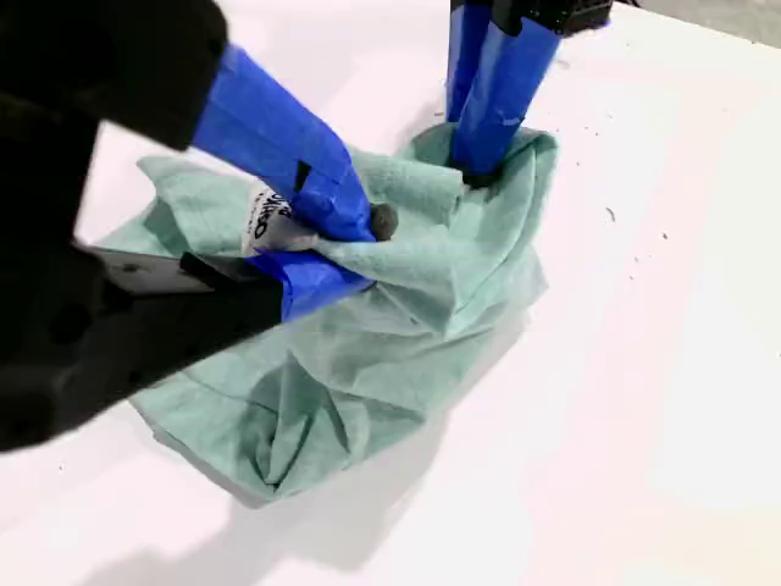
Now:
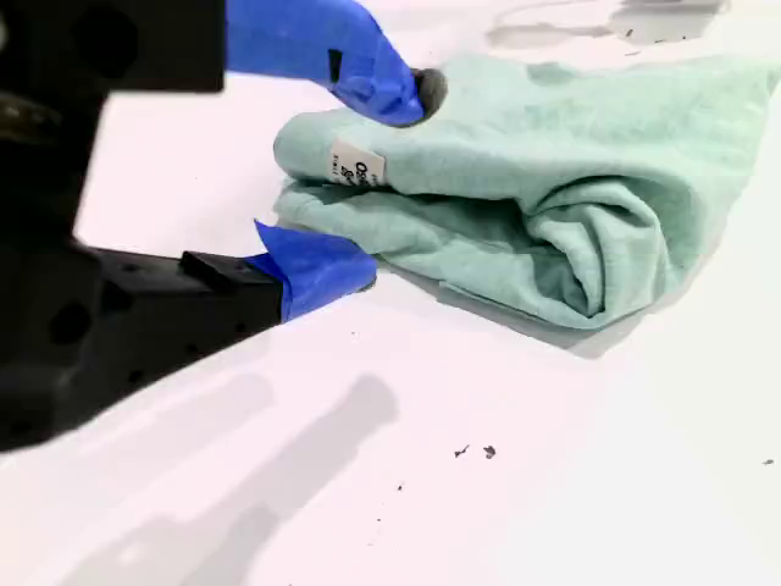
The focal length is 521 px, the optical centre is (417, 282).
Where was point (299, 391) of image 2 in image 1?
[13, 501]
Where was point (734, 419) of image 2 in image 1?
[404, 545]
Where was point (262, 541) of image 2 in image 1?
out of view
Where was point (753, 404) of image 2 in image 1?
[425, 530]
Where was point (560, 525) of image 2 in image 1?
out of view
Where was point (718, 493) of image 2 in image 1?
out of view
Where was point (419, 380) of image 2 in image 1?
[139, 494]
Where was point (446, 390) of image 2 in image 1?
[161, 507]
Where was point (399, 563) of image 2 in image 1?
out of view
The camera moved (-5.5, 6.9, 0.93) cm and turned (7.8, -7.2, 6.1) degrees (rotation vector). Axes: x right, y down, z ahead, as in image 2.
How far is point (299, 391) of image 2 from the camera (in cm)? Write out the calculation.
Same point in image 1: (13, 501)
Lens distortion: too large to triangulate
Depth: about 14.9 cm
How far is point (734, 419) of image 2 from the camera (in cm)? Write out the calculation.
Same point in image 1: (404, 545)
Lens distortion: too large to triangulate
Depth: about 13.7 cm
